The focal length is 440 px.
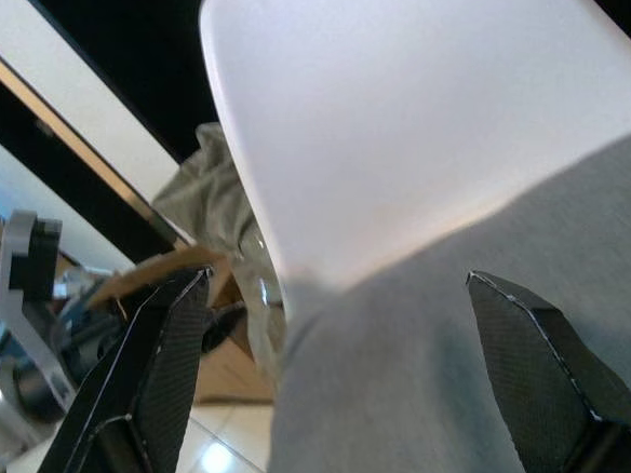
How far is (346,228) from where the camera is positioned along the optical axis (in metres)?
0.507

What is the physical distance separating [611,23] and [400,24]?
187 mm

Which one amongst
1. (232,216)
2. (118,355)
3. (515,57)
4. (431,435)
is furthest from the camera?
(232,216)

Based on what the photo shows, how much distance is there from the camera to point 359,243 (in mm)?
504

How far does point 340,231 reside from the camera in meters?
0.509

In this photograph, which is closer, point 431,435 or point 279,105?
point 431,435

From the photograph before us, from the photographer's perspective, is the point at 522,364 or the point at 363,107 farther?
the point at 363,107

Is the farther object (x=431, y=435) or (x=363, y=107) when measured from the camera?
(x=363, y=107)

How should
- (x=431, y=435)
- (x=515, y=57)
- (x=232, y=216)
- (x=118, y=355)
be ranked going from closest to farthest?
(x=118, y=355)
(x=431, y=435)
(x=515, y=57)
(x=232, y=216)

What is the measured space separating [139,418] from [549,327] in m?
0.073

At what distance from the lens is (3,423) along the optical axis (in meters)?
0.254

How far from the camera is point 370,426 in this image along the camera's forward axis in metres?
0.243

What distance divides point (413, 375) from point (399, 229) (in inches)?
10.56

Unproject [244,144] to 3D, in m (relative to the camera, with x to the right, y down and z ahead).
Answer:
(-0.082, -0.106, 0.500)

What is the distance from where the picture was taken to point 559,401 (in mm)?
76

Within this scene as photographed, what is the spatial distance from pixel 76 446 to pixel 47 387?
0.246 meters

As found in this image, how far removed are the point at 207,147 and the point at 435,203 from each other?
0.333 metres

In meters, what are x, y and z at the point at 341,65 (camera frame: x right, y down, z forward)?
(0.029, -0.187, 0.473)

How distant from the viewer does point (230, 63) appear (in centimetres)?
49.5

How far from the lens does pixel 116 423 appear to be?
6.5 cm

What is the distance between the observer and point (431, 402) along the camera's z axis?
8.59 inches

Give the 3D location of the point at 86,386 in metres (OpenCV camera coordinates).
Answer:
(-0.037, 0.024, 0.071)

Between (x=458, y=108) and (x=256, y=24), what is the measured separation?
24.3 centimetres
